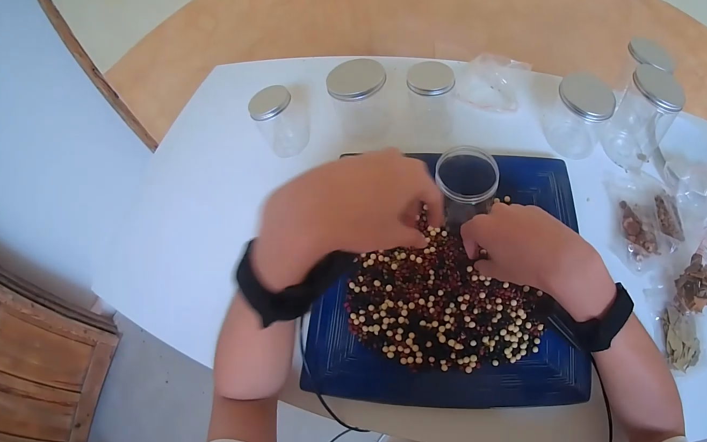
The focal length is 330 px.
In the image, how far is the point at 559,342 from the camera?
0.945 ft

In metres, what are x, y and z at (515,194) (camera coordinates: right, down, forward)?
(0.207, -0.033, 0.389)

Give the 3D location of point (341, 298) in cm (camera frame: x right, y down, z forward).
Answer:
(-1.4, 8.7, 36.7)

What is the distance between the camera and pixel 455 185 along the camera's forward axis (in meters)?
0.388

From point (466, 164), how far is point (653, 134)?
362 mm

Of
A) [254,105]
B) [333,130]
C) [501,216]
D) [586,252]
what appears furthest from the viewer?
[333,130]

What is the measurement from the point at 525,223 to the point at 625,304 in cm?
11.6

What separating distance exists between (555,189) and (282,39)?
49.88 inches

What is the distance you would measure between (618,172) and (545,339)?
28.3 centimetres

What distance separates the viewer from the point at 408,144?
18.47 inches

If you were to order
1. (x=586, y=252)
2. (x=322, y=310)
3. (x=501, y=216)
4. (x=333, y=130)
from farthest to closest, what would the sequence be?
(x=333, y=130) > (x=322, y=310) > (x=501, y=216) > (x=586, y=252)

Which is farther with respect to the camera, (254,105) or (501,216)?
(254,105)

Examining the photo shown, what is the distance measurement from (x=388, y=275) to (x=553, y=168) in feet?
0.856

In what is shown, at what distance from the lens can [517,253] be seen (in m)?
0.253

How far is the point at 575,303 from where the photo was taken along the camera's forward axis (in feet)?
0.697

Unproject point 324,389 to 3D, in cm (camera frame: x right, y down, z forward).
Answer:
(-3.6, 18.1, 32.4)

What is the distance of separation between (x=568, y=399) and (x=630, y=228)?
0.233 m

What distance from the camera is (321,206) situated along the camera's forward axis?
19.7 cm

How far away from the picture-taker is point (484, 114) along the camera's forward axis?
1.507 feet

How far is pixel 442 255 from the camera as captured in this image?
0.361 metres

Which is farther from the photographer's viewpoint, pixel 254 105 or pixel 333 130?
pixel 333 130

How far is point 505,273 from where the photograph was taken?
0.878ft
